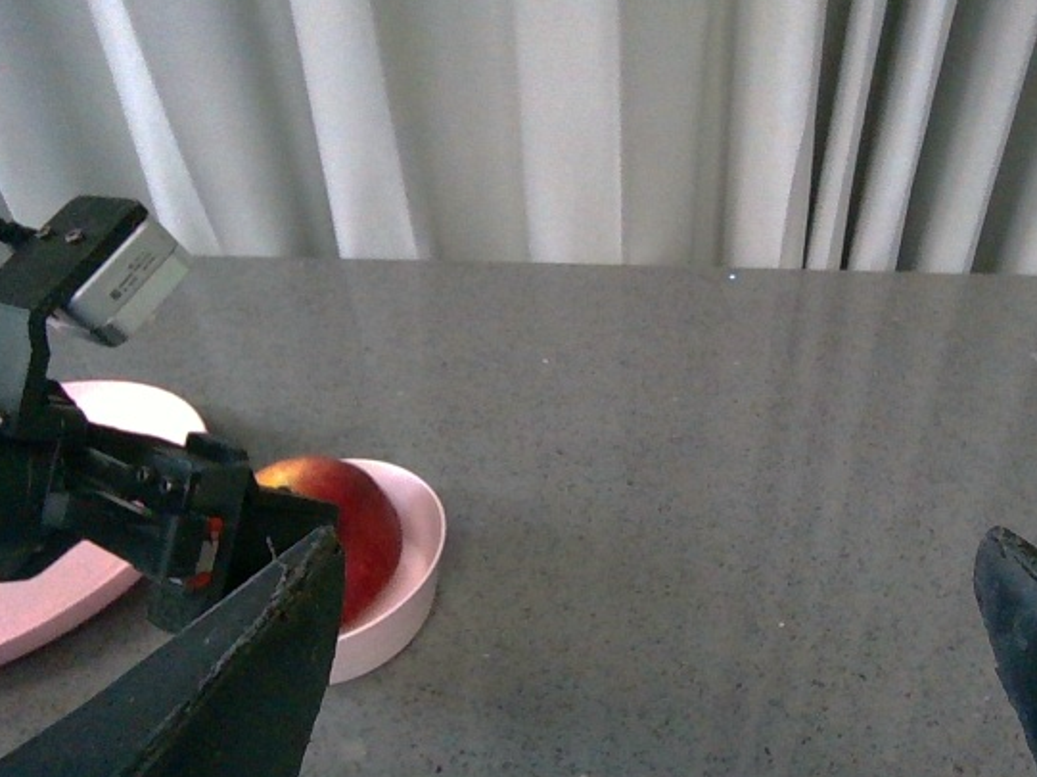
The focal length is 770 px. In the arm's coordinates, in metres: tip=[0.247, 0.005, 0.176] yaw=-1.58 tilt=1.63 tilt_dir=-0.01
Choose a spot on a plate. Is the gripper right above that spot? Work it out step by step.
Plate: pixel (27, 612)
Spot straight below the gripper: below the picture
Offset right in the picture ~ -0.305 m
Offset up in the picture ~ 0.207 m
Picture right, in the arm's axes = (cos(yaw), sin(yaw)) = (cos(-1.58), sin(-1.58)) = (-0.009, -1.000)
Picture up, in the arm's axes = (-sin(yaw), cos(yaw)) = (1.000, -0.009)
Move = offset right * picture right + offset up * picture up = -0.305 * (-0.009, -1.000) + 0.207 * (1.000, -0.009) = (0.210, 0.303) m
Goal = tip + move = (0.247, 0.005) + (0.210, 0.303) = (0.457, 0.308) m
Distance to move = sqrt(0.210**2 + 0.303**2) = 0.369 m
Lined up (within 0.02 m)? 0.369 >= 0.02, so no
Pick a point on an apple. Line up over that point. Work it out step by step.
Apple: pixel (368, 526)
Spot straight below the gripper: below the picture
Offset right in the picture ~ -0.121 m
Offset up in the picture ~ 0.206 m
Picture right, in the arm's axes = (cos(yaw), sin(yaw)) = (cos(-1.58), sin(-1.58)) = (-0.009, -1.000)
Picture up, in the arm's axes = (-sin(yaw), cos(yaw)) = (1.000, -0.009)
Move = offset right * picture right + offset up * picture up = -0.121 * (-0.009, -1.000) + 0.206 * (1.000, -0.009) = (0.207, 0.119) m
Goal = tip + move = (0.247, 0.005) + (0.207, 0.119) = (0.454, 0.124) m
Distance to move = sqrt(0.207**2 + 0.119**2) = 0.239 m
Lined up before the move (within 0.02 m)? 0.239 >= 0.02, so no
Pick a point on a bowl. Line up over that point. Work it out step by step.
Bowl: pixel (397, 612)
Spot straight below the gripper: below the picture
Offset right in the picture ~ -0.103 m
Offset up in the picture ~ 0.173 m
Picture right, in the arm's axes = (cos(yaw), sin(yaw)) = (cos(-1.58), sin(-1.58)) = (-0.009, -1.000)
Picture up, in the arm's axes = (-sin(yaw), cos(yaw)) = (1.000, -0.009)
Move = offset right * picture right + offset up * picture up = -0.103 * (-0.009, -1.000) + 0.173 * (1.000, -0.009) = (0.174, 0.101) m
Goal = tip + move = (0.247, 0.005) + (0.174, 0.101) = (0.421, 0.106) m
Distance to move = sqrt(0.174**2 + 0.101**2) = 0.201 m
Lined up before the move (within 0.02 m)? 0.201 >= 0.02, so no
